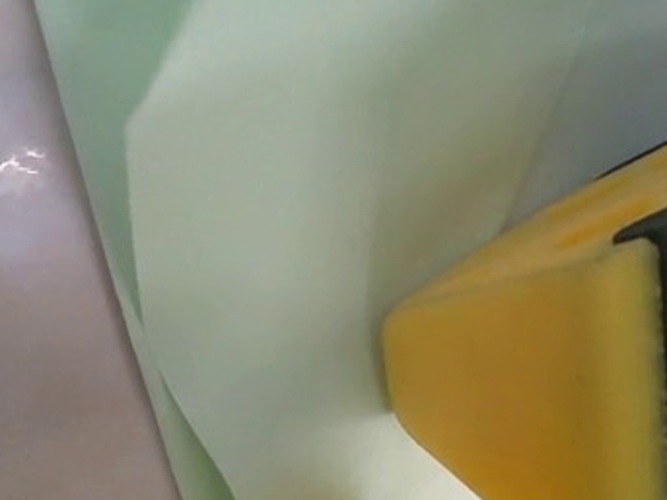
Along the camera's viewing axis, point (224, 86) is 81 mm out.
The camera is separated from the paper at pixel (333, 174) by 88 mm.
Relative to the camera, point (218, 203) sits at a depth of 81 mm.
